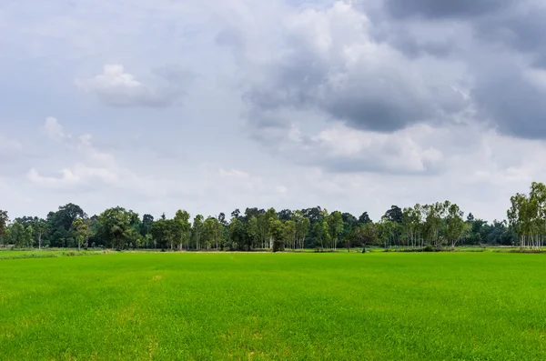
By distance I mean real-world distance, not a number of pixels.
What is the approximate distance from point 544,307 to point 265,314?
522 inches

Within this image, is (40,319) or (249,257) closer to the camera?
(40,319)

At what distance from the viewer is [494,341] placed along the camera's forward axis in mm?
12805

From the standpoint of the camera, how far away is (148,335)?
13.7 meters

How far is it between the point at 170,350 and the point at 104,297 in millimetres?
11047

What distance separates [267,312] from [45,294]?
15047mm

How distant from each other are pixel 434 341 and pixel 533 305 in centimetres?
920

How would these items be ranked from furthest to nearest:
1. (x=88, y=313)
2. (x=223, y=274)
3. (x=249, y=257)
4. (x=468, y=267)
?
(x=249, y=257) → (x=468, y=267) → (x=223, y=274) → (x=88, y=313)

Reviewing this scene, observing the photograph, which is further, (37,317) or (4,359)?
(37,317)

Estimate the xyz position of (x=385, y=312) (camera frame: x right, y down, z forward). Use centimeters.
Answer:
(502, 589, 1662)

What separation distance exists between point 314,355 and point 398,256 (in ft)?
198

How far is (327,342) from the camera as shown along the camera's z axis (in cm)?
1281

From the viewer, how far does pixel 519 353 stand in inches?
464

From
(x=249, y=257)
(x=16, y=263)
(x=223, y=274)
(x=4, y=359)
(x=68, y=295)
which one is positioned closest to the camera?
(x=4, y=359)

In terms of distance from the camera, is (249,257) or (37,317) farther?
(249,257)

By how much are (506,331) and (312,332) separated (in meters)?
7.23

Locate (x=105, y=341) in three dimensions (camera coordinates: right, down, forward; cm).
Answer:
(-588, 564, 1303)

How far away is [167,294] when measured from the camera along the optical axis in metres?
22.0

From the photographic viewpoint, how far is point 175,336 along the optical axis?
13.4 metres

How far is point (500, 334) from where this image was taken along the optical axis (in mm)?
13617

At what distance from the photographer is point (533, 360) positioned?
11.3m

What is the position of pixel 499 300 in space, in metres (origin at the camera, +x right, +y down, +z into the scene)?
(11.71, 6.22, 19.28)

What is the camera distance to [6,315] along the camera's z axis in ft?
56.5
